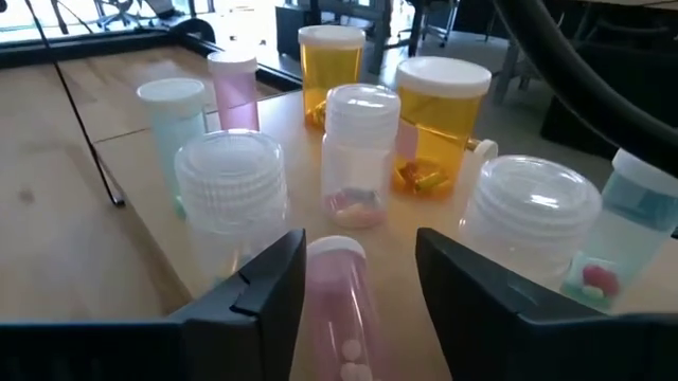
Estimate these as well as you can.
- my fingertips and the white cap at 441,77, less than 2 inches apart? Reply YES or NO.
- NO
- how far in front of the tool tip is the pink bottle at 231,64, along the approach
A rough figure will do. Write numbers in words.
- four inches
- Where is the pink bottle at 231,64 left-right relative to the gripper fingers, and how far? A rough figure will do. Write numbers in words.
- left three inches
